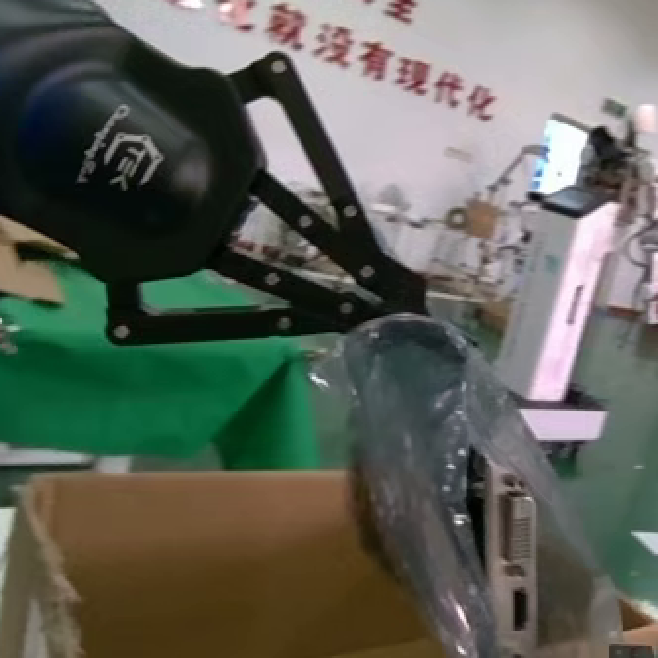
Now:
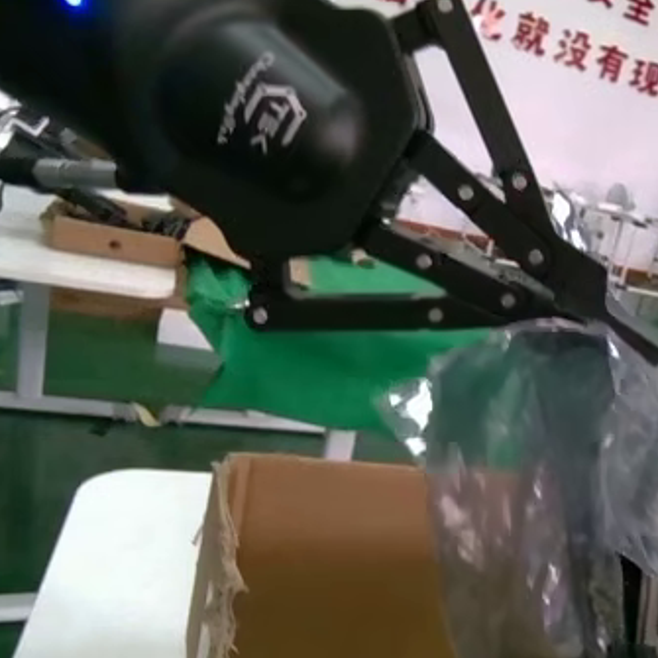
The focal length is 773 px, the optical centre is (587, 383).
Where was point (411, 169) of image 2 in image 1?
[255, 203]
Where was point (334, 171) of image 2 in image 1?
[189, 207]
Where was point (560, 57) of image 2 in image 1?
[320, 53]
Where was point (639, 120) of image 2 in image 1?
[407, 119]
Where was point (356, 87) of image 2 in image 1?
[204, 134]
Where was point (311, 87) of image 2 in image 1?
[163, 134]
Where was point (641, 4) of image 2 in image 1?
[402, 2]
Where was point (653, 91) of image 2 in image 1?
[420, 90]
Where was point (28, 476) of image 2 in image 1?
out of view
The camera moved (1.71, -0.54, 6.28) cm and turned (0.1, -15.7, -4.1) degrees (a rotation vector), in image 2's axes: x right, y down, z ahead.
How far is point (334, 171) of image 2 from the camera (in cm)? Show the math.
Match in image 1: (189, 207)
Lens distortion: small
Without the rotation = (189, 207) rotated by (-0.1, 15.7, 4.1) degrees = (441, 206)
Disparity in x = 441 - 334 = 107 px
Pixels from centre = 441 - 587 = -146 px
Depth = (focal length · move right - pixels from centre · move ahead) / disparity = (773 · 1.71 - (-146) · 6.28) / 107 = (1321.83 - (-916.88)) / 107 = 2238.71 / 107 = 20.9 cm
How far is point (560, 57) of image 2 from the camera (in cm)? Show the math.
Match in image 1: (320, 53)
Lens distortion: small
Without the rotation = (320, 53) rotated by (-0.1, 15.7, 4.1) degrees = (564, 61)
Disparity in x = 564 - 560 = 4 px, too small to triangulate
Estimated depth ≈ 579.4 cm
